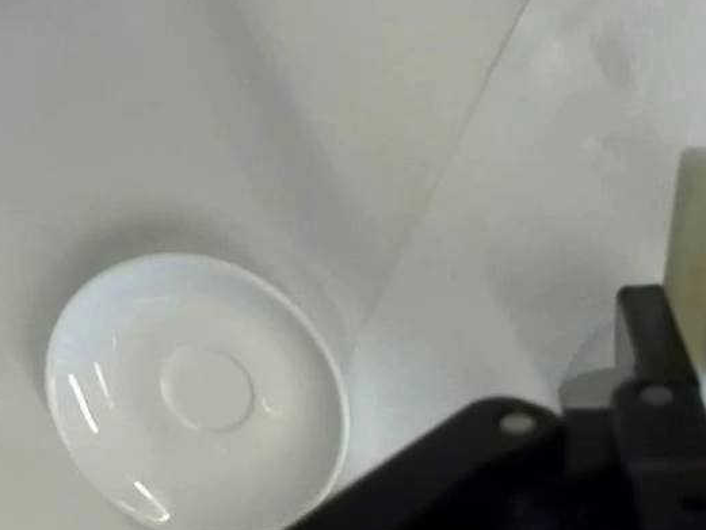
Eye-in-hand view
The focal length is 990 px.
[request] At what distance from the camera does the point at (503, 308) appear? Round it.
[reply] 14 inches
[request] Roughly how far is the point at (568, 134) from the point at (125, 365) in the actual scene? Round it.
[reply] 8 inches
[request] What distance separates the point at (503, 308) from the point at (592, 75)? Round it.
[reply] 4 inches
